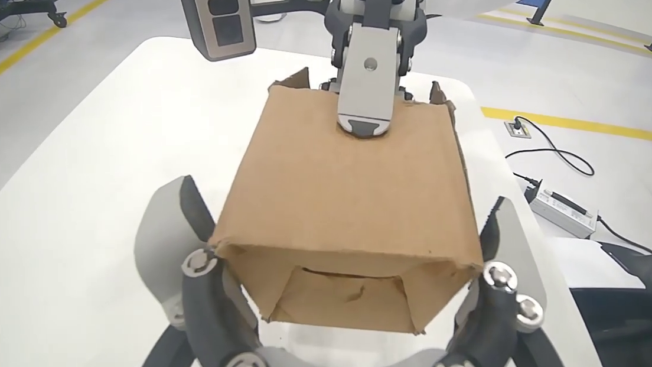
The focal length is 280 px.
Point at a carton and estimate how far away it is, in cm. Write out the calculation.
Location: (352, 190)
Edges: (226, 198), (476, 223)
Apparent span = sqrt((476 - 226)^2 + (223 - 198)^2) = 251 px
Physical span ≈ 8.0 cm
Depth = focal length * physical span / apparent span = 280 * 8.0 / 251 = 8.9 cm
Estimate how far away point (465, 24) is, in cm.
251.2
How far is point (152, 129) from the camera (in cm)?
34.4
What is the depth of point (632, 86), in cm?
211.0
